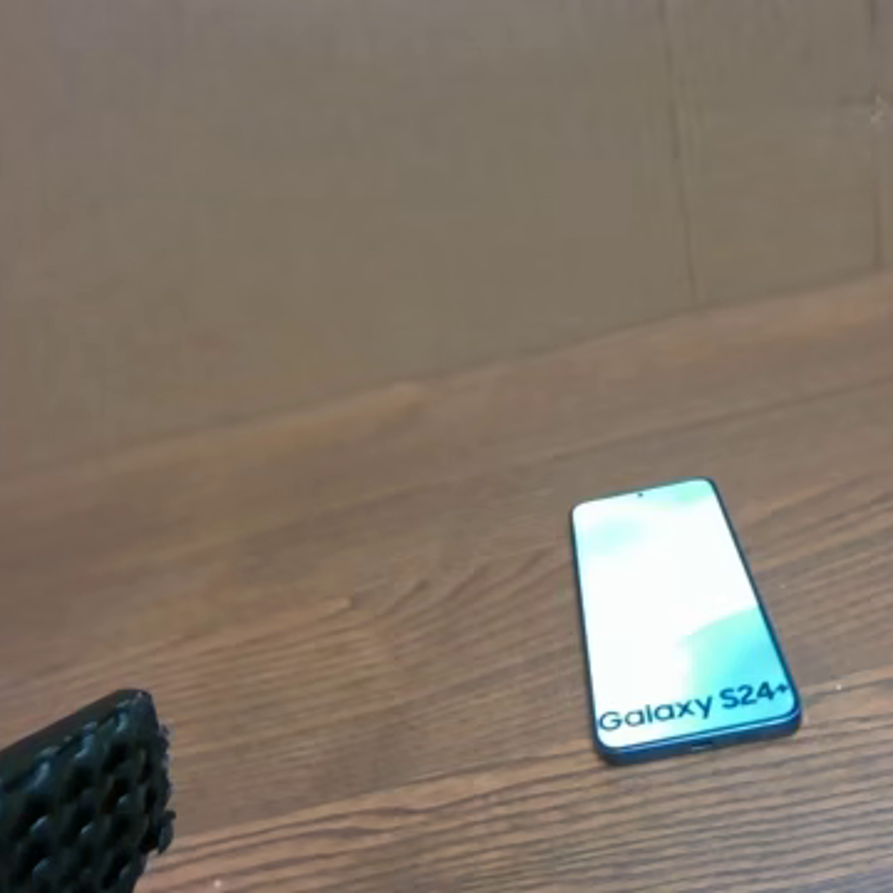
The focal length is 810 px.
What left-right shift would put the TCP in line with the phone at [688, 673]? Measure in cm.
Right by 5 centimeters.
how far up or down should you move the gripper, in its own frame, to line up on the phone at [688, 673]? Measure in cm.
Down by 14 centimeters.
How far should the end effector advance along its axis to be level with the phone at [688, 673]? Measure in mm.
Roughly 169 millimeters.
